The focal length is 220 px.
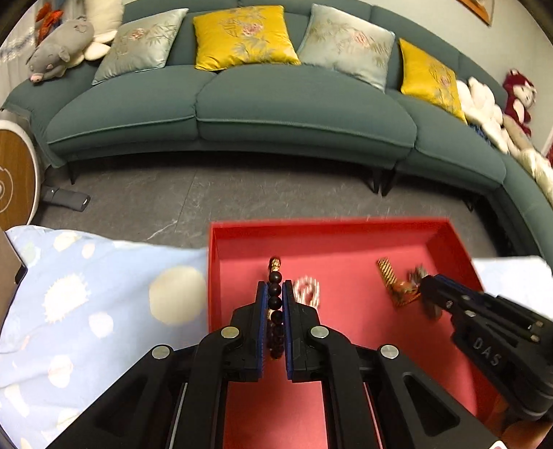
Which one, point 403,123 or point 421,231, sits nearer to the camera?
point 421,231

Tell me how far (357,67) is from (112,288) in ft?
3.492

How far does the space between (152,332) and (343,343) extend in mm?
146

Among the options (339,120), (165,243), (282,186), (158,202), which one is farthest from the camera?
(282,186)

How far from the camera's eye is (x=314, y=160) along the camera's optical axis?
994mm

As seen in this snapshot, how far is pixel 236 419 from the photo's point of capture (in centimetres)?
10.8

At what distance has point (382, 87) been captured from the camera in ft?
2.598

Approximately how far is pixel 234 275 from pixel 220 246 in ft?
0.091

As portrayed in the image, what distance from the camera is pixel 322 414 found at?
0.116 m

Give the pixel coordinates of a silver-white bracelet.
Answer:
(307, 292)

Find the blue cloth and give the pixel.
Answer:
[94,298]

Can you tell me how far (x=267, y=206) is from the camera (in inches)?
30.67

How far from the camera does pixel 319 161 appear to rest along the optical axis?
99.0cm

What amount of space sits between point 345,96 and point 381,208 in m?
0.467

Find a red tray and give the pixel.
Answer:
(326, 227)

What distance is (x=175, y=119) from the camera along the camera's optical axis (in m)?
0.550

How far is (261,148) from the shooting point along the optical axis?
667 millimetres

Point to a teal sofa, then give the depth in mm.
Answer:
(275, 110), 560 mm

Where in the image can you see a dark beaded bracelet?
(275, 309)

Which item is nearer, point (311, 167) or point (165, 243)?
point (165, 243)

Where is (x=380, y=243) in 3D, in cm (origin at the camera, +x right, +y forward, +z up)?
(10.0, 20.1, -1.7)

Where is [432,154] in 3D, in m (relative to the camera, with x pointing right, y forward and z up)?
(0.547, 0.622, 0.252)
